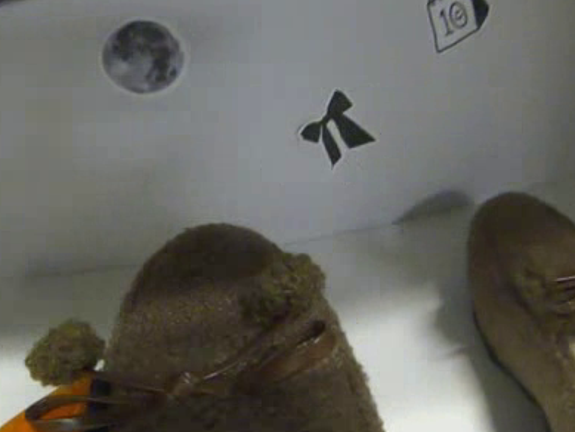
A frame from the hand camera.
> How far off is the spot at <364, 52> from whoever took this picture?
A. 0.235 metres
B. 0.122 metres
A
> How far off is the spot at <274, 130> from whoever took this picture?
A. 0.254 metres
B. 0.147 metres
A
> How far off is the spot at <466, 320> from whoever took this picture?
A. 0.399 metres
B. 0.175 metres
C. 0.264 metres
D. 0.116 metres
C
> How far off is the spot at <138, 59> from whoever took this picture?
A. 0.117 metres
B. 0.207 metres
B
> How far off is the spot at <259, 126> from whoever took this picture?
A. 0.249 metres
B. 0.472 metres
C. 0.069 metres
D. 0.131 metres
A
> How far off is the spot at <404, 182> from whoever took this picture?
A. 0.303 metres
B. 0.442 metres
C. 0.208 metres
A
